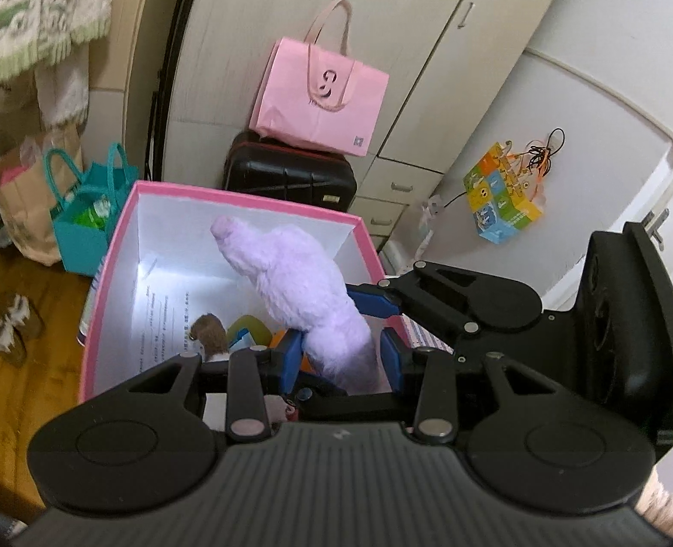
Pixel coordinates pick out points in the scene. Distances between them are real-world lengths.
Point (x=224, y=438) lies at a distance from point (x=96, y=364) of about 13.2cm.
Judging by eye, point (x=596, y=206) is 64.8cm from the camera.
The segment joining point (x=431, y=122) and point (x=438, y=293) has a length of 102.5cm.
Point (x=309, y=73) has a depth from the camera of 69.3cm.
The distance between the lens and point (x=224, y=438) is 5.7cm.
